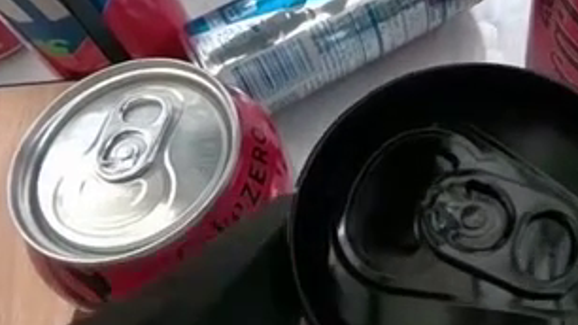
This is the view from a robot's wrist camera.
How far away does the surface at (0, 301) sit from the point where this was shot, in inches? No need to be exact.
Approx. 9 in
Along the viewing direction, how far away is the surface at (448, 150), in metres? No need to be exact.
Approx. 0.10 m
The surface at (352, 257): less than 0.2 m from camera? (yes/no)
Yes
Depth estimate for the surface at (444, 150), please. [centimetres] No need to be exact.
Approx. 10 cm
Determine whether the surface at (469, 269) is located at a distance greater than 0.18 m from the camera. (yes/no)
No
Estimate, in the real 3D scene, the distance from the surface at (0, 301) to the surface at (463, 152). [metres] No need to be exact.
Approx. 0.19 m
